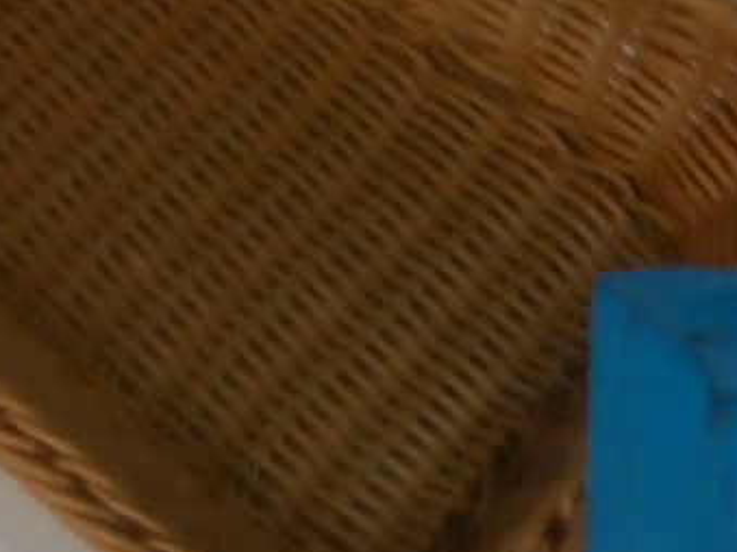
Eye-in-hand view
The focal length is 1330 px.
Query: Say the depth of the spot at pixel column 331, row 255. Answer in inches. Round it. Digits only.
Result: 14
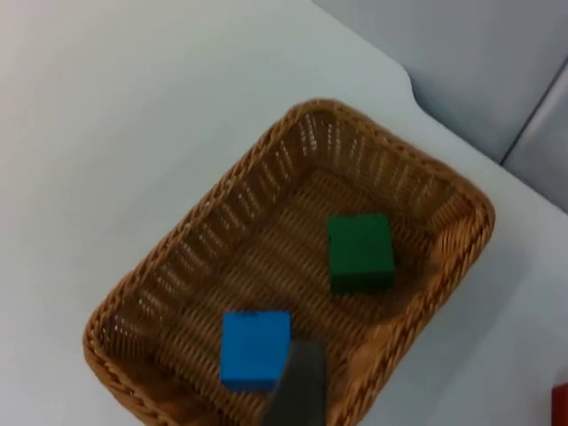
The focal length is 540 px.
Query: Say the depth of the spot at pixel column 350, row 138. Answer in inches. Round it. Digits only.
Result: 19
